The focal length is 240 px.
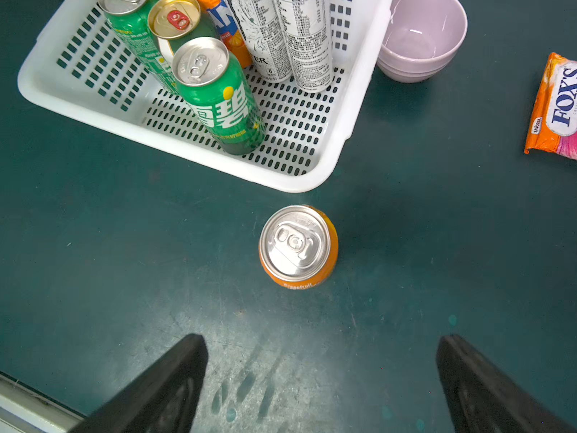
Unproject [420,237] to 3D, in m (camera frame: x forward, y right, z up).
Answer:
(0.282, 0.163, -0.024)

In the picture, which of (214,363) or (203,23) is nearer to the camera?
(203,23)

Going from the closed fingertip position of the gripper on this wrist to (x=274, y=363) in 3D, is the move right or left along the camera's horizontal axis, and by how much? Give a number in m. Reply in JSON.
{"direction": "left", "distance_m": 0.026}

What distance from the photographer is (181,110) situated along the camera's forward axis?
0.378 meters

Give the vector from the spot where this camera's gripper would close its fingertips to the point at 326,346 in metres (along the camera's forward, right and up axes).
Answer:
(0.178, 0.033, -0.088)

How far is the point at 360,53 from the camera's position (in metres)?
0.233

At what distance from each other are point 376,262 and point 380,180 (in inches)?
3.93

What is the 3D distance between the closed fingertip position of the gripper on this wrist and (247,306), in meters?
0.218

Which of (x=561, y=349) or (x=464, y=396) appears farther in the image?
(x=561, y=349)

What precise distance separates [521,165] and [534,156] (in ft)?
0.072

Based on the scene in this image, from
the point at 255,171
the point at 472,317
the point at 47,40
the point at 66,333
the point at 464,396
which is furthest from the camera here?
the point at 66,333

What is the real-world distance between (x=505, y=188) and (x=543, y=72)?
0.611 ft

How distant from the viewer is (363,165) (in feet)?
1.037

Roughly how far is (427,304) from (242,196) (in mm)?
260

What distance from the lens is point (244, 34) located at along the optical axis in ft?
0.948

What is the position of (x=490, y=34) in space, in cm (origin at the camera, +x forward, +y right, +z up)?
(33.1, 30.9, 26.0)

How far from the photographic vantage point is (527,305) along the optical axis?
0.805 feet

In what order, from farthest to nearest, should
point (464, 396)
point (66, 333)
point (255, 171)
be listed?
point (66, 333), point (255, 171), point (464, 396)

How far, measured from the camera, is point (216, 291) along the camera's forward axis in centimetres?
31.0

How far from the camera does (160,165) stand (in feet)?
1.204

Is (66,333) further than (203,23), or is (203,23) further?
(66,333)

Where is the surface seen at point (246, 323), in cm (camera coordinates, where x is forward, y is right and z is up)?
(29.5, -4.7, -11.7)

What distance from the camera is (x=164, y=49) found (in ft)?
0.861

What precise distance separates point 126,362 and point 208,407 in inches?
4.38

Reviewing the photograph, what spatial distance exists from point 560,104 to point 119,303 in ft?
1.961

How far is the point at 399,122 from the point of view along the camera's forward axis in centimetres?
32.2

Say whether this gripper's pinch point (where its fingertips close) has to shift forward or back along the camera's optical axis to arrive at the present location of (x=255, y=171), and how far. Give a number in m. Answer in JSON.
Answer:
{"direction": "forward", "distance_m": 0.123}
